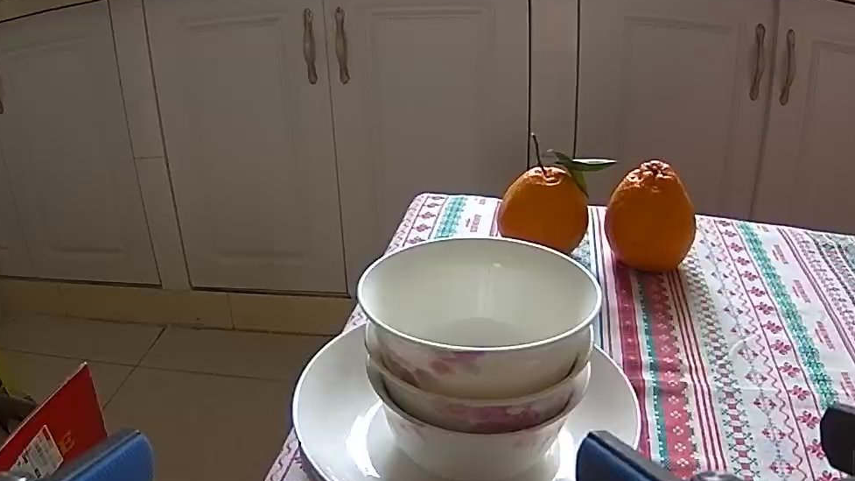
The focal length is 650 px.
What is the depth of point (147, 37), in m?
1.208
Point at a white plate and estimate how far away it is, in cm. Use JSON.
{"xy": [339, 422], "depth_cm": 33.7}
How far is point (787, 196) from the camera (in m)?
1.096
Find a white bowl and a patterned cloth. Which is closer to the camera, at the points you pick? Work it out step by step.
White bowl: pixel (476, 320), depth ≈ 33.2 cm
Patterned cloth: pixel (773, 323), depth ≈ 45.1 cm
Comparison: 33.2 < 45.1
Closer to the camera: white bowl
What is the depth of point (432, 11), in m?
1.090
